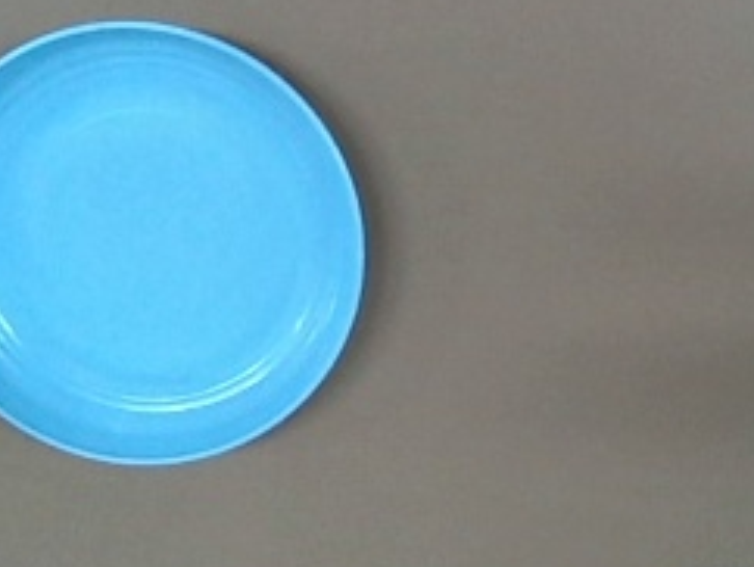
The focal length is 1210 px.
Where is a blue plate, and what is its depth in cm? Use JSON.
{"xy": [132, 207], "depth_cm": 53.9}
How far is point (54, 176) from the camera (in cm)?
53.6
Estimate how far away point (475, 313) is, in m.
0.552
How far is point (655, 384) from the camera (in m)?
0.559
